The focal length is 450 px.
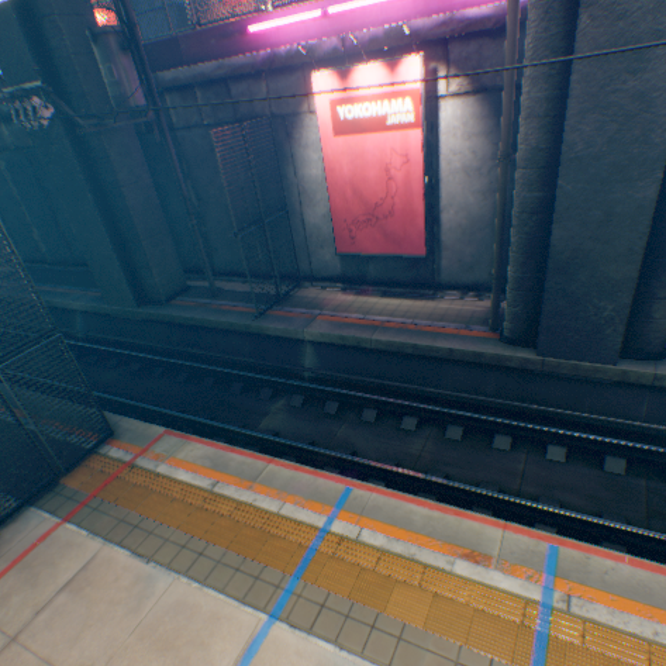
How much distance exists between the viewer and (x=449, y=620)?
5069 millimetres

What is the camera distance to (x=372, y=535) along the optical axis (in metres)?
6.27

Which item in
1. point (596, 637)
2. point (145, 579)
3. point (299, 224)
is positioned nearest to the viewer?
point (596, 637)

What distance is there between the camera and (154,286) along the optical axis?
1514 cm

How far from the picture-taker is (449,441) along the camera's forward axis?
31.1 ft

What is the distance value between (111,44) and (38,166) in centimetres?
959

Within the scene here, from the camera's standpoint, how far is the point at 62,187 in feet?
46.3

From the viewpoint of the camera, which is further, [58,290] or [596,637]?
[58,290]

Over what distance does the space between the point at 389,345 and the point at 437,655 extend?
7310 millimetres

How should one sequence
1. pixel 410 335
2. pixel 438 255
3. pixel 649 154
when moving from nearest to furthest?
1. pixel 649 154
2. pixel 410 335
3. pixel 438 255

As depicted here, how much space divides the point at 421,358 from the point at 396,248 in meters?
3.15

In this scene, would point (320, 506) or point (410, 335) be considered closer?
point (320, 506)

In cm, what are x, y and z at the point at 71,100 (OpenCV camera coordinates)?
(-699, -612, 1280)

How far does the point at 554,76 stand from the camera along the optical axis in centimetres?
774

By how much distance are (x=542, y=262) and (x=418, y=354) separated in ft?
11.1

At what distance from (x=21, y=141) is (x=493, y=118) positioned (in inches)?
682

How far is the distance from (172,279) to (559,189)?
1206 centimetres

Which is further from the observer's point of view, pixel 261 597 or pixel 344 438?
pixel 344 438

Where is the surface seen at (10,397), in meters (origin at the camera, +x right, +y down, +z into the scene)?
(-8.11, 1.68, 11.33)

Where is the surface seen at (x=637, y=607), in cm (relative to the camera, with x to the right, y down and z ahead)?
(355, 321, 492)

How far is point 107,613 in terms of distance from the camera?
5747 millimetres

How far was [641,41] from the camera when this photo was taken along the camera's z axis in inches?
267

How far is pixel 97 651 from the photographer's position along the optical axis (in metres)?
5.31
